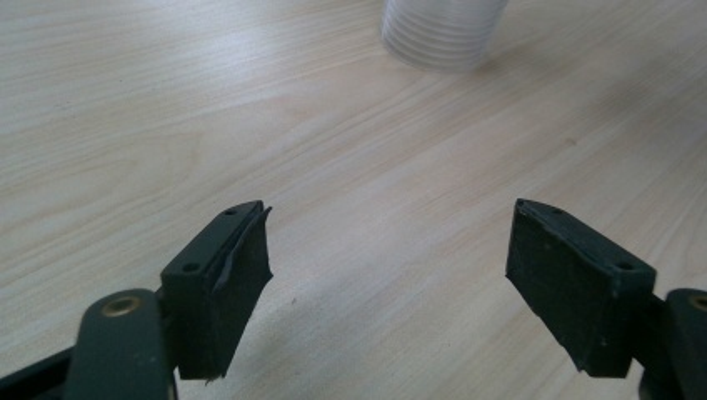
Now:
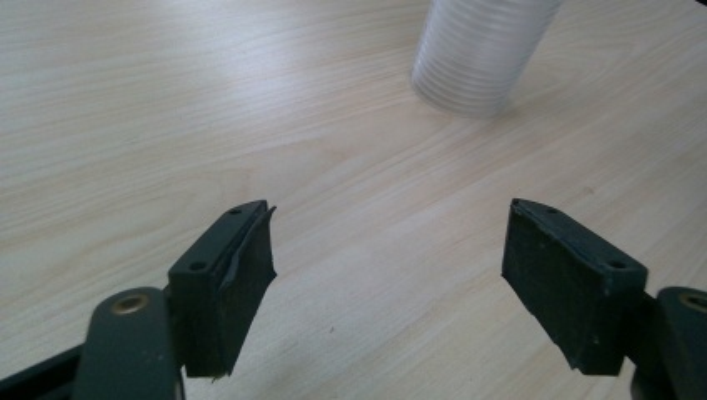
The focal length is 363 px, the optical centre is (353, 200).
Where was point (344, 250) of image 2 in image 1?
[307, 215]
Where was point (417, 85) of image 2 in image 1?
[387, 40]
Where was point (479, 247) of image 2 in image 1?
[455, 205]
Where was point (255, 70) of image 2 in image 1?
[206, 27]
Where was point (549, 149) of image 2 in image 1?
[529, 100]
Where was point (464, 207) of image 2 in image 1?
[439, 164]
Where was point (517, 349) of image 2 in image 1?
[498, 309]
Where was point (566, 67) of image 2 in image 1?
[545, 16]
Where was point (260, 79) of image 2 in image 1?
[212, 36]
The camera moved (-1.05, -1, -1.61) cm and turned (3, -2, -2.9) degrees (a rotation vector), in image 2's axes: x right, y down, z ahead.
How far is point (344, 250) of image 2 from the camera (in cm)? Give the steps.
Match in image 1: (307, 215)
Lens distortion: small
Without the rotation = (307, 215) rotated by (-3, 2, 2.9) degrees = (319, 232)
Shift in x = 319 - 344 = -25 px
Pixels from centre = 319 - 353 = -34 px
Depth = (focal length * move right - pixels from centre * move ahead) / shift = (363 * (-1.05) - (-34) * (-1.61)) / (-25) = (-381.15 - 54.74) / (-25) = -435.89 / (-25) = 17.4 cm
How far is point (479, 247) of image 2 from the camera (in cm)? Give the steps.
Match in image 1: (455, 205)
Lens distortion: small
Without the rotation = (455, 205) rotated by (-3, 2, 2.9) degrees = (468, 230)
Shift in y = 230 - 247 = -17 px
Pixels from centre = 230 - 200 = 30 px
Depth = (focal length * move down - pixels from centre * move ahead) / shift = (363 * (-1) - 30 * (-1.61)) / (-17) = (-363 - (-48.3)) / (-17) = -314.7 / (-17) = 18.5 cm
